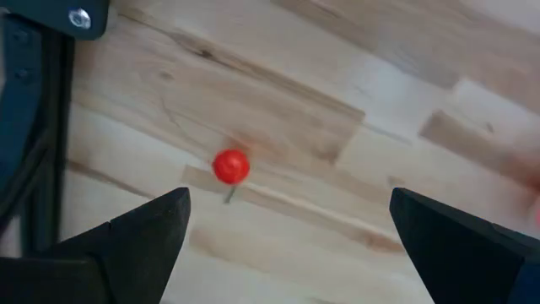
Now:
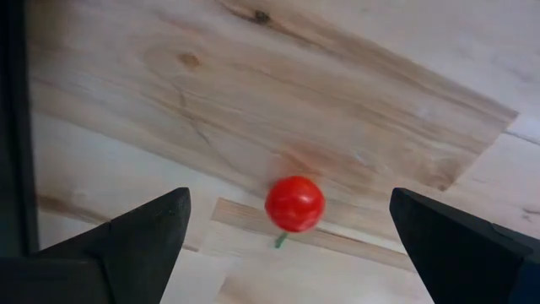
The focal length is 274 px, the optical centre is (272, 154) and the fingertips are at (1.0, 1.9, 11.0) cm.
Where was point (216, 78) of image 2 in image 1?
[183, 87]
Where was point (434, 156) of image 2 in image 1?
[321, 139]
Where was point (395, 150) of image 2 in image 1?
[296, 135]
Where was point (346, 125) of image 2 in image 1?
[262, 117]
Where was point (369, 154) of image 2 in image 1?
[280, 137]
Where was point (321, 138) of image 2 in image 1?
[247, 125]
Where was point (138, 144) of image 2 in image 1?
[136, 127]
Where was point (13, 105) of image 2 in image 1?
[61, 99]
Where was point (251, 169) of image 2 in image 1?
[206, 145]
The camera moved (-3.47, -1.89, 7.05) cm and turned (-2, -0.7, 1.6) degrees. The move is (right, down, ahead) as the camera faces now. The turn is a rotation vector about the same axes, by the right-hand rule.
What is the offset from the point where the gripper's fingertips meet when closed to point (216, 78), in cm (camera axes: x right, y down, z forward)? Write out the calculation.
Same point in image 1: (183, 87)
Lens distortion: small
Without the rotation = (183, 87) rotated by (2, 0.7, -1.6) degrees = (184, 80)
Parallax in x = 184 − 216 = -32 px
Pixels from centre = 184 − 272 = -88 px
Depth = (focal length × move right − pixels from centre × move ahead) / parallax = (274 × (-3.47) − (-88) × 7.05) / (-32) = (-950.78 − (-620.4)) / (-32) = -330.38 / (-32) = 10.3 cm
Right of the camera = (x − centre x) × depth / focal length = (216 − 272) × 10.3 / 274 = -2.1 cm
Down from the camera = (y − centre y) × depth / focal length = (78 − 154) × 10.3 / 274 = -2.9 cm
Offset = (right, down, depth) − fingertips = (-2.1, -2.9, 10.3) − (1.0, 1.9, 11.0) = (-3.1, -4.8, -0.7) cm
Would closing now pinch that exact spot? no
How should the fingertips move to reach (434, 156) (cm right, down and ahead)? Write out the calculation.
Same point in image 1: (321, 139)
Lens distortion: small
Without the rotation = (321, 139) rotated by (2, 0.7, -1.6) degrees = (324, 128)
Parallax in x = 324 − 434 = -110 px
Pixels from centre = 324 − 272 = 52 px
Depth = (focal length × move right − pixels from centre × move ahead) / parallax = (274 × (-3.47) − 52 × 7.05) / (-110) = (-950.78 − 366.6) / (-110) = -1317.38 / (-110) = 12.0 cm
Right of the camera = (x − centre x) × depth / focal length = (434 − 272) × 12.0 / 274 = 7.1 cm
Down from the camera = (y − centre y) × depth / focal length = (156 − 154) × 12.0 / 274 = 0.1 cm
Offset = (right, down, depth) − fingertips = (7.1, 0.1, 12.0) − (1.0, 1.9, 11.0) = (6.1, -1.8, 1.0) cm
Would closing now pinch that exact spot? no
